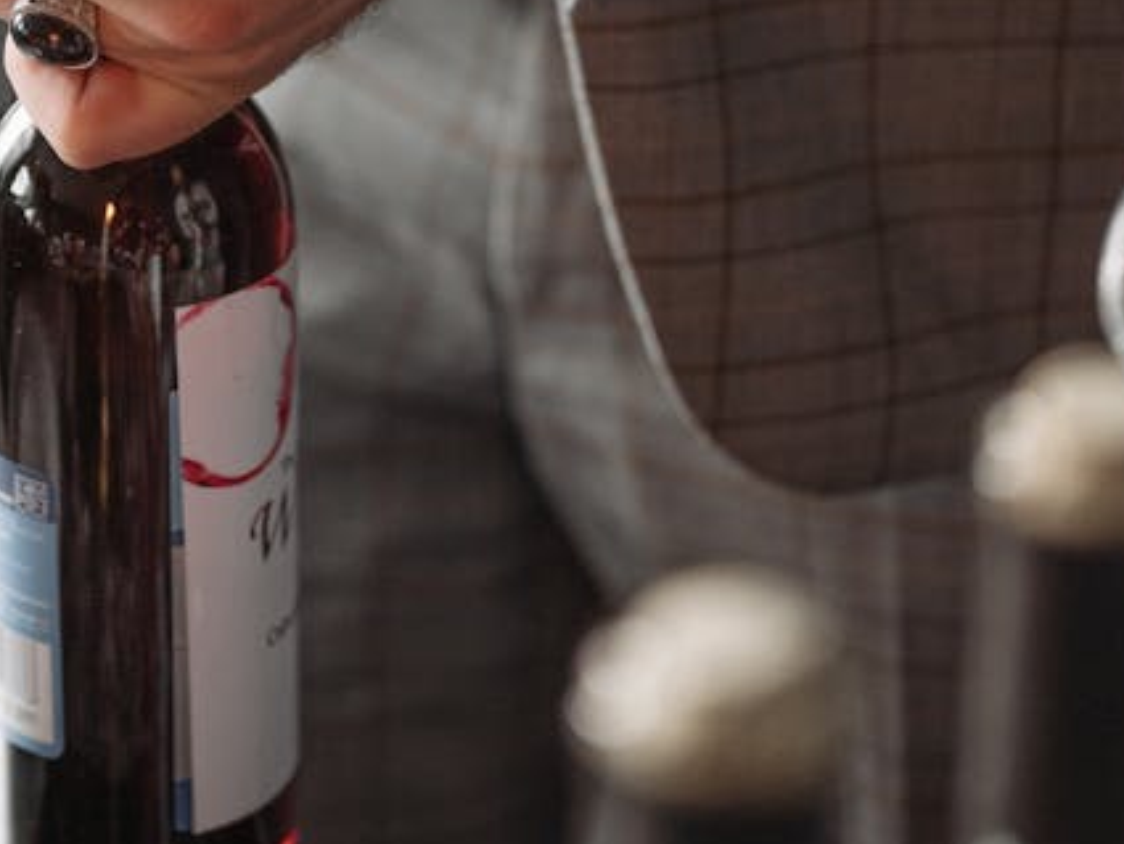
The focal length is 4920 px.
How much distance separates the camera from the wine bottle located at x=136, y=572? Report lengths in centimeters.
104.7 centimeters
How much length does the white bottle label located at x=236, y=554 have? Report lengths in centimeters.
11.4 centimeters
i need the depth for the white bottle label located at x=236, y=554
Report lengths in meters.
1.046 meters
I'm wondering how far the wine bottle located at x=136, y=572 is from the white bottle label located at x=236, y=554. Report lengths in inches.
0.9 inches
